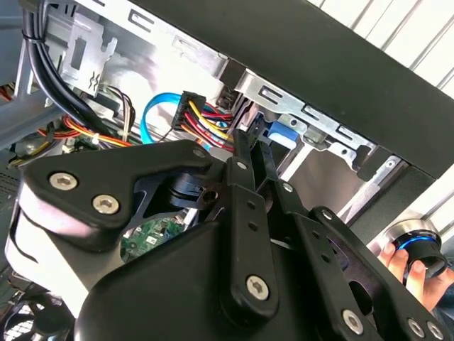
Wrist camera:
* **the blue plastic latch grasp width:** 1.0 centimeters
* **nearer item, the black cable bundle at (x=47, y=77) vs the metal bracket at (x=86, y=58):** the black cable bundle
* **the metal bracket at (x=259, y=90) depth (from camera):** 13.9 centimeters
